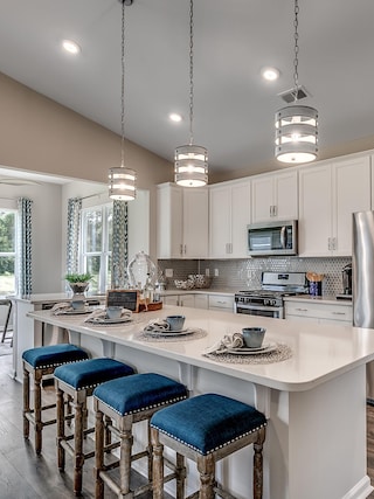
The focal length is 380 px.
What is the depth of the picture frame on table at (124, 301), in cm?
286.1
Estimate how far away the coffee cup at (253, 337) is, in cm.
166.0
